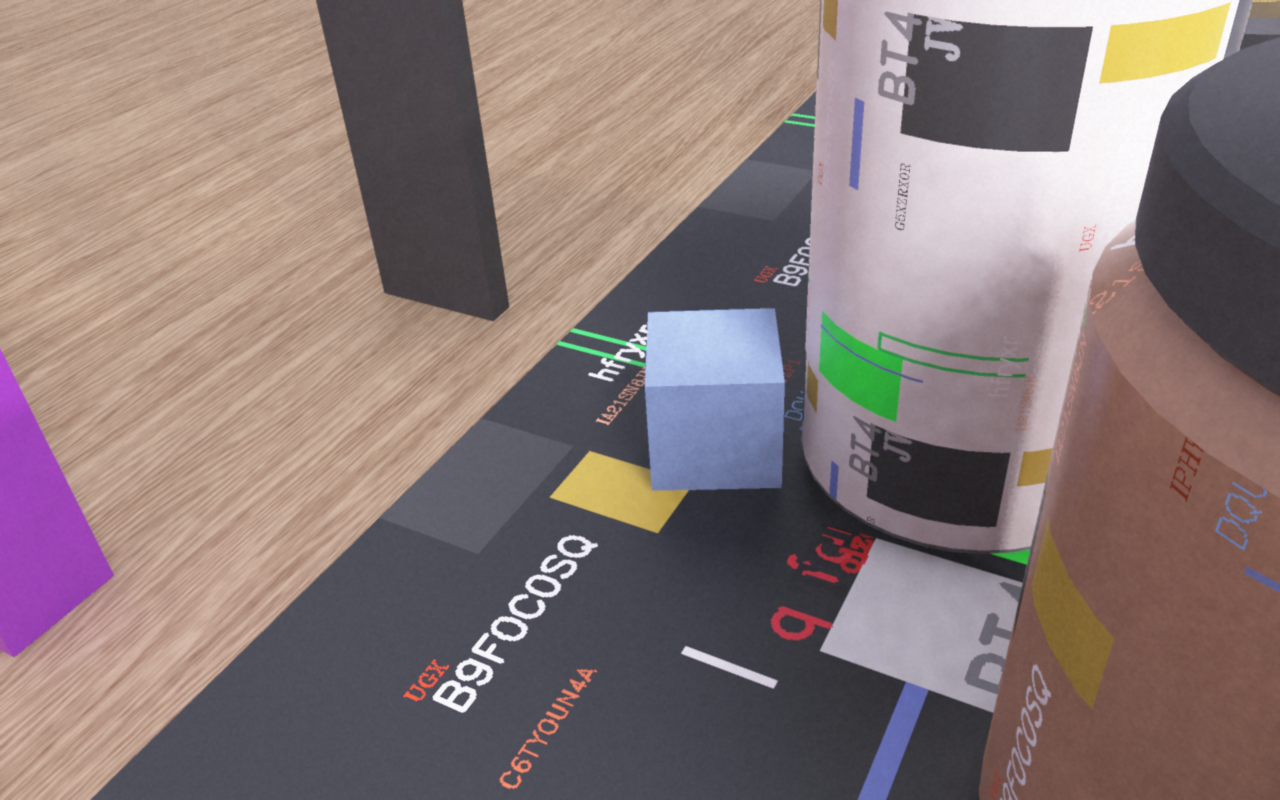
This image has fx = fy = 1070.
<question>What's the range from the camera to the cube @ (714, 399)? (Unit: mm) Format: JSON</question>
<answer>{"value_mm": 217}</answer>
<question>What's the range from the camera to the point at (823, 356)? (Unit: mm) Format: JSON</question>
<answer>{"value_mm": 205}</answer>
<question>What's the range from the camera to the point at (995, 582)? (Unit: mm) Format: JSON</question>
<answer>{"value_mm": 205}</answer>
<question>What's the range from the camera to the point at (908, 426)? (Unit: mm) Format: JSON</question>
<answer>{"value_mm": 193}</answer>
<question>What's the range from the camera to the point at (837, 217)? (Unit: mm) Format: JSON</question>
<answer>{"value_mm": 185}</answer>
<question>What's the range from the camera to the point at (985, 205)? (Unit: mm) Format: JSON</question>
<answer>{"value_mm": 163}</answer>
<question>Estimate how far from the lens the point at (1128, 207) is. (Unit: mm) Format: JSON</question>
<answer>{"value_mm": 163}</answer>
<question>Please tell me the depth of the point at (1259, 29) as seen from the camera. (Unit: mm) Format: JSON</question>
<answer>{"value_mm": 345}</answer>
